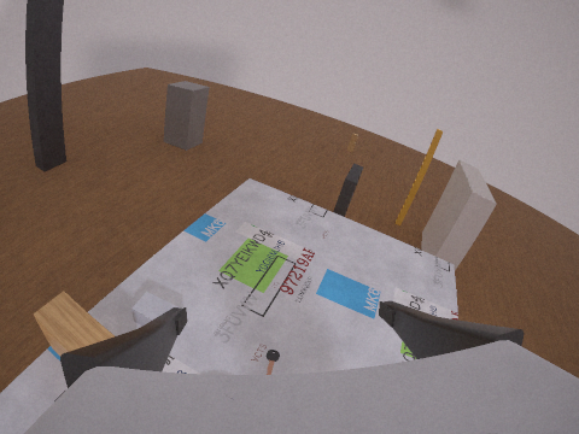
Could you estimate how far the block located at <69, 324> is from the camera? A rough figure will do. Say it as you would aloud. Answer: thirty centimetres
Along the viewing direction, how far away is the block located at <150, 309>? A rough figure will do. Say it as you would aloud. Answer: forty-one centimetres
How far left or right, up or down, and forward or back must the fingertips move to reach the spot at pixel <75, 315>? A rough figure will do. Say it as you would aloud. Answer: twenty-three centimetres left / eight centimetres down / nineteen centimetres forward
